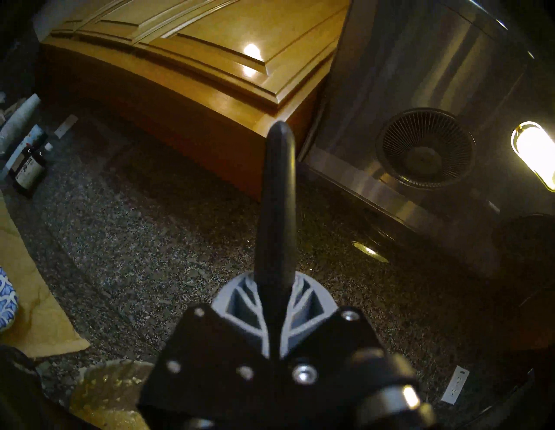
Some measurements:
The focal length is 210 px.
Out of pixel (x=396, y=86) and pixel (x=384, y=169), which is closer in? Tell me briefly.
Pretty sure it's pixel (x=396, y=86).
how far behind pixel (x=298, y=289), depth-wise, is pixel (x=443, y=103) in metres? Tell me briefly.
0.222 meters behind.
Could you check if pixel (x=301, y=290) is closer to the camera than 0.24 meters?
yes
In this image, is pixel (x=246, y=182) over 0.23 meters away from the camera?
yes
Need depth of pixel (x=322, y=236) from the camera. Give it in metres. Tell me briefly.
It's roughly 0.576 meters from the lens.
